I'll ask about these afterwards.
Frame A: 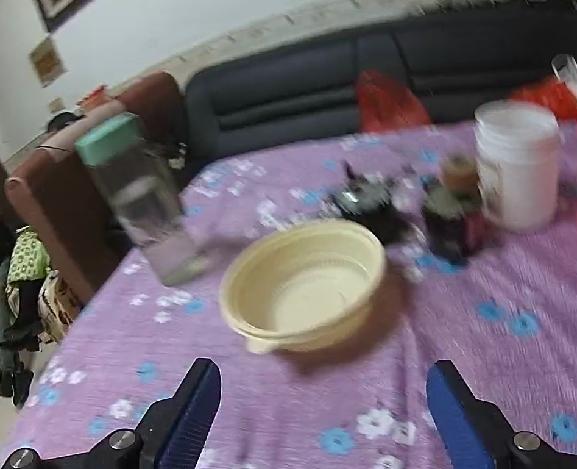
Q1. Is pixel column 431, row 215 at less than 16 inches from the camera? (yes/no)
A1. yes

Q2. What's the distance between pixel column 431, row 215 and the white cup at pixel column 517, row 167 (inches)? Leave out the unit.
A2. 3.7

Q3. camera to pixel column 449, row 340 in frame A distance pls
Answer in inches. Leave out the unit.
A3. 10.3

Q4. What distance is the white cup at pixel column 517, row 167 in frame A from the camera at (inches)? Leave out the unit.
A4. 11.3

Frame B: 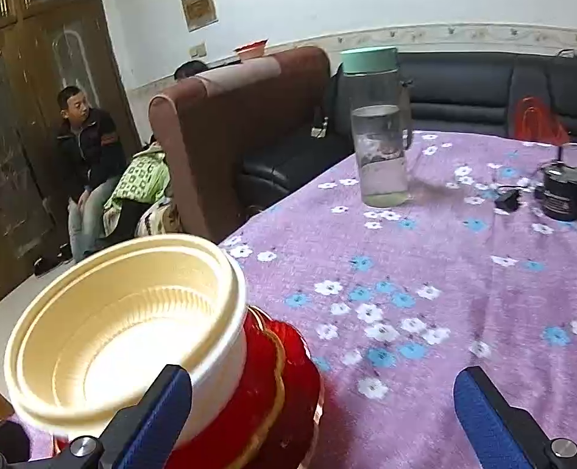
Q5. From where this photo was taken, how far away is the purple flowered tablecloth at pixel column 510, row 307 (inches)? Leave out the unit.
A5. 11.1

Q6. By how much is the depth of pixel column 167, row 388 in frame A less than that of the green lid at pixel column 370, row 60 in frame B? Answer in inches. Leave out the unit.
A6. 3.2

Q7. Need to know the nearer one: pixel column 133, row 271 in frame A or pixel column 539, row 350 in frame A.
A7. pixel column 539, row 350 in frame A

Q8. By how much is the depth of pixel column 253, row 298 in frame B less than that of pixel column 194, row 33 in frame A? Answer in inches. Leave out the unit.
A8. 49.0

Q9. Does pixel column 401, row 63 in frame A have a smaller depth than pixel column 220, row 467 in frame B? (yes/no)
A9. no

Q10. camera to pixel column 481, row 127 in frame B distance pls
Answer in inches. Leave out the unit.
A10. 50.6

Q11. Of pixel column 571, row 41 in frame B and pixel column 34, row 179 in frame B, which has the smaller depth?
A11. pixel column 571, row 41 in frame B

